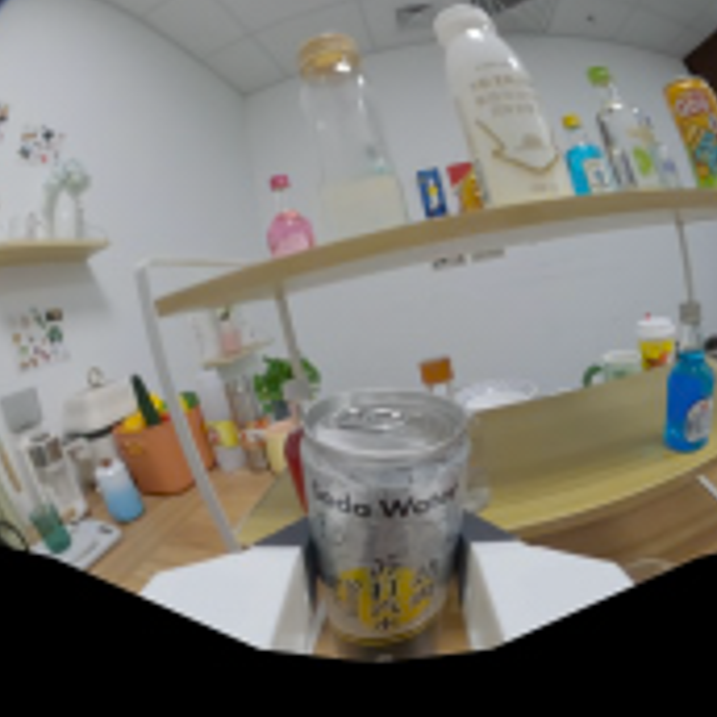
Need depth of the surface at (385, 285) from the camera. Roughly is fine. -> That's 2.0 m.
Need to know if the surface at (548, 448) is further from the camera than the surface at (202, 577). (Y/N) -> Y.
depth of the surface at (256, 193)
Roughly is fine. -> That's 2.0 m.
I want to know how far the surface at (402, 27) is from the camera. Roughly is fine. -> Close to 1.4 m.
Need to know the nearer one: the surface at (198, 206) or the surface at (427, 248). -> Looks like the surface at (427, 248).
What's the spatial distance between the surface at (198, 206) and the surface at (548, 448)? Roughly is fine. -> Somewhere around 1.6 m.
